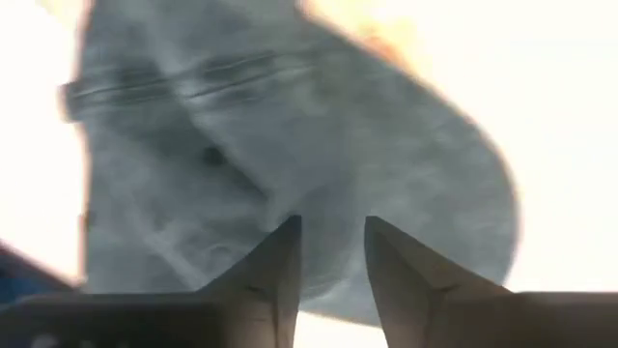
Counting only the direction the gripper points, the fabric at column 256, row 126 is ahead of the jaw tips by 56 mm.
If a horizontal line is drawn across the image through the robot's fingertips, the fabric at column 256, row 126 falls above it.
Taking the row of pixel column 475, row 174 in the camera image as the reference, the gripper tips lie below it.
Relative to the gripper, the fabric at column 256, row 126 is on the left.
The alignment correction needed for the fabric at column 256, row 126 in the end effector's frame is 36 mm to the left and 25 mm up.
